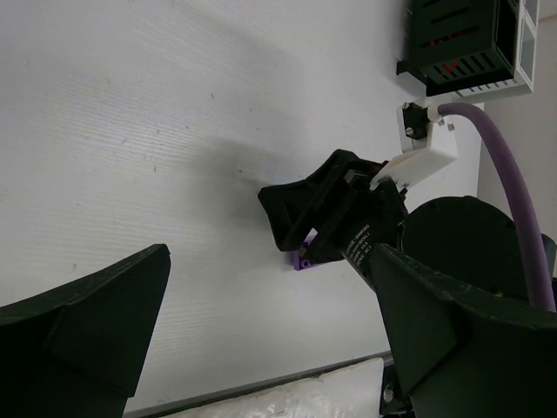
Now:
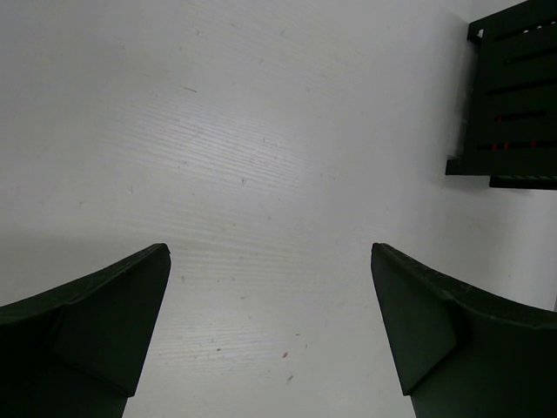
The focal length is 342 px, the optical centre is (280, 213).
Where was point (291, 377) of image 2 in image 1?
hidden
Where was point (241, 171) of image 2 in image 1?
[254, 19]
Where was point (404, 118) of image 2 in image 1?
[365, 18]
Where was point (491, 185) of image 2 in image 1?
[427, 94]
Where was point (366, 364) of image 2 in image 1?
hidden
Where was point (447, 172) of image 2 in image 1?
[398, 72]
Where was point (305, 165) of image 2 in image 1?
[299, 31]
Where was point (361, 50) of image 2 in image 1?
out of view
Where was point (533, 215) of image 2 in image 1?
[456, 130]
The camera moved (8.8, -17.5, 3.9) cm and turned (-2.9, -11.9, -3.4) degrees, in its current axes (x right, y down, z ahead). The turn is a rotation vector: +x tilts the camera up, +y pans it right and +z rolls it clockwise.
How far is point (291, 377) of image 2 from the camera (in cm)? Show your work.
In image 1: hidden, so can't triangulate
Estimated depth: about 33.6 cm
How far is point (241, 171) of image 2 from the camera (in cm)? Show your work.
In image 1: (254, 19)
Lens distortion: small
Without the rotation = (254, 19) rotated by (2.9, 11.9, 3.4) degrees = (338, -6)
Parallax in y = -6 - 171 = -177 px
Pixels from centre = -6 - 213 = -219 px
Depth = (focal length * move down - pixels from centre * move ahead) / parallax = (342 * (-17.5) - (-219) * 3.9) / (-177) = (-5985 - (-854.1)) / (-177) = -5130.9 / (-177) = 29.0 cm
